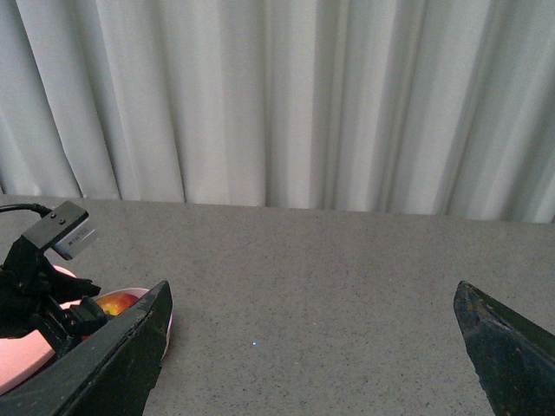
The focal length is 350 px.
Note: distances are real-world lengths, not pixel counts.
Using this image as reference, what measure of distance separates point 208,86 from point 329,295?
1.367 ft

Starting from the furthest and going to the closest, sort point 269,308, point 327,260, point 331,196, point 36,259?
point 331,196 > point 327,260 > point 269,308 > point 36,259

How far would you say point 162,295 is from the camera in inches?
3.63

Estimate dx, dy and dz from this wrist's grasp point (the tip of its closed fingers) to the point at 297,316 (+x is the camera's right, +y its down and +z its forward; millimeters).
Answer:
(18, 121, 372)

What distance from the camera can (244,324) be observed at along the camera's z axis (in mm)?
461

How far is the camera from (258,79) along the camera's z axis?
617mm

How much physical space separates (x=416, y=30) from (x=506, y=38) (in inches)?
5.97

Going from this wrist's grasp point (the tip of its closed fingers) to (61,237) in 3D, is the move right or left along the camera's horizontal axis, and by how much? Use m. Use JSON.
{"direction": "left", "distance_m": 0.203}

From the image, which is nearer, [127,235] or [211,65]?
[211,65]

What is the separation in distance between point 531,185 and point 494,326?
2.508ft

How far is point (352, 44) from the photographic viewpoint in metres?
0.602

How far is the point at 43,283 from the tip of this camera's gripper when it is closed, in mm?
313

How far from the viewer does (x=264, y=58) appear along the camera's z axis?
60.9 centimetres

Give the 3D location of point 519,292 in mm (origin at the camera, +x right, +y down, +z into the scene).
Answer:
(365, 121, 516)

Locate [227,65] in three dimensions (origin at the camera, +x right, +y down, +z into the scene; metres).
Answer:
(-0.087, -0.253, 0.593)

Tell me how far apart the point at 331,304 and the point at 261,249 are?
0.170m

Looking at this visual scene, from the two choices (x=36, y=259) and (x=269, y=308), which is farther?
(x=269, y=308)

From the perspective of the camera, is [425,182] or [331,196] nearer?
[425,182]

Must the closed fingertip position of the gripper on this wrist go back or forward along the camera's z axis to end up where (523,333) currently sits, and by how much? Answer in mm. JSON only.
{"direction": "back", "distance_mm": 25}

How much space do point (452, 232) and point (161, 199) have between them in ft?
1.960

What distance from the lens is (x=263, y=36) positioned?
590 mm

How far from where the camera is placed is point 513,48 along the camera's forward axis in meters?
0.582

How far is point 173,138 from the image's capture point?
0.683 metres

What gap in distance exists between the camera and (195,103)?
2.100ft

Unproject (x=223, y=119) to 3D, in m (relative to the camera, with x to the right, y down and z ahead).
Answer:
(-0.102, -0.174, 0.646)

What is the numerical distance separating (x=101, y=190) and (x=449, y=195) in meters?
0.750

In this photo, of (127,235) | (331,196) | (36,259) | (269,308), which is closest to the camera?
(36,259)
